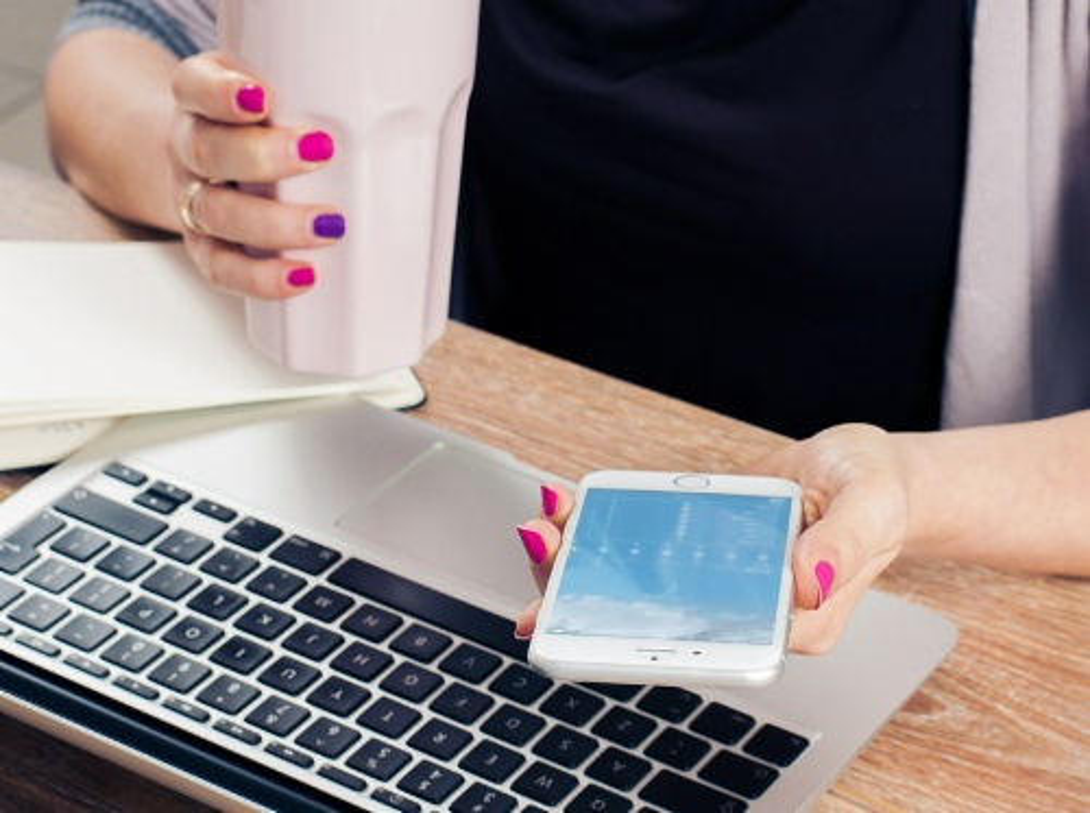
* **the white smartphone seen at 672,580 breadth:** 6.7 cm
* **viewer distance to the white smartphone seen at 672,580:** 87.0 cm
* **dist the white smartphone seen at 672,580 to the laptop trackpad seen at 454,517:** 13.6 cm
